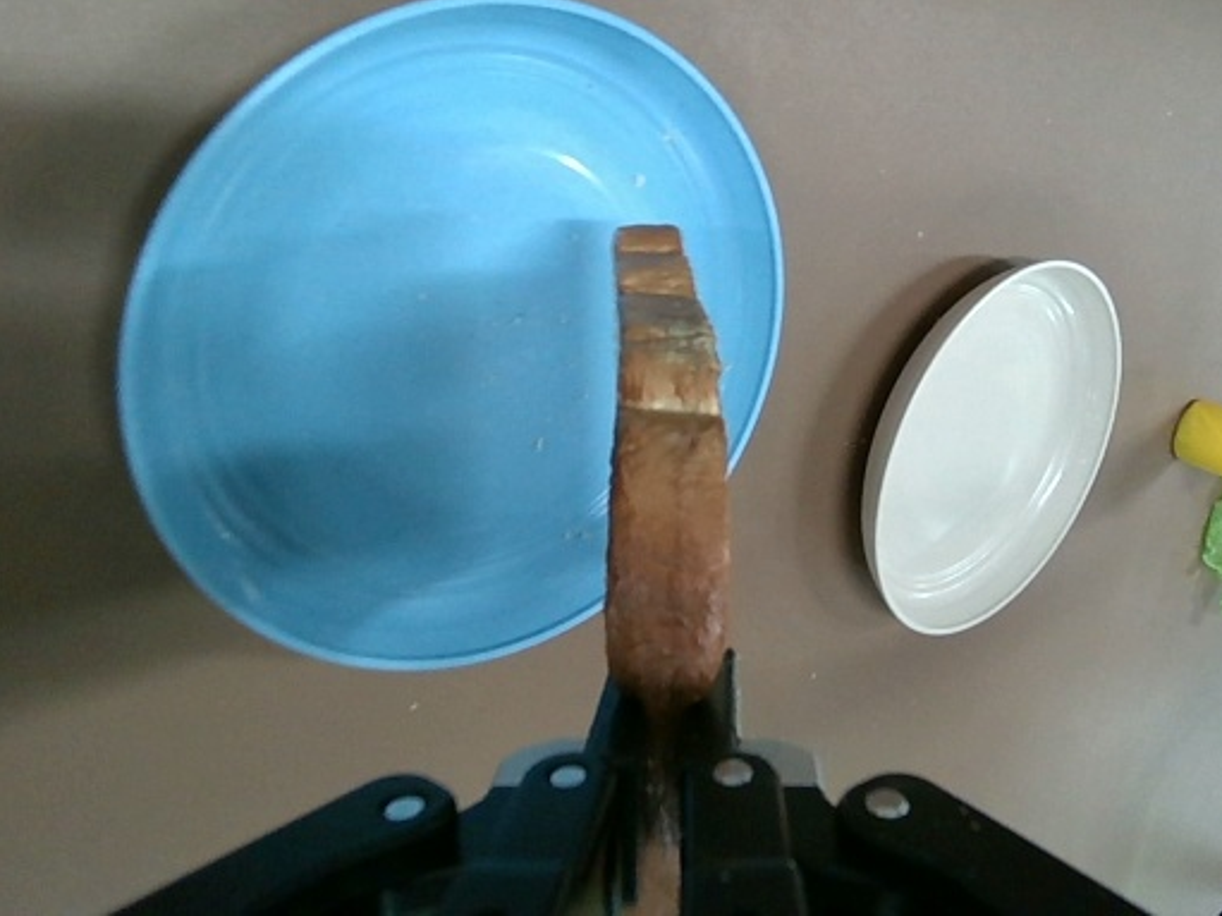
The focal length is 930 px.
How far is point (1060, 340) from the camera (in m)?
0.50
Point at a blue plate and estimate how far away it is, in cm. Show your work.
Location: (369, 371)
Edge pixels: (201, 588), (689, 65)
Apparent size = √((689 − 201)² + (588 − 65)²) = 715 px
Actual size ≈ 19.6 cm
Distance from the camera = focal length × actual size ÷ apparent size = 930 × 19.6 ÷ 715 = 25.5 cm
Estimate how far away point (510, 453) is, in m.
0.29
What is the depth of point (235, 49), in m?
0.22
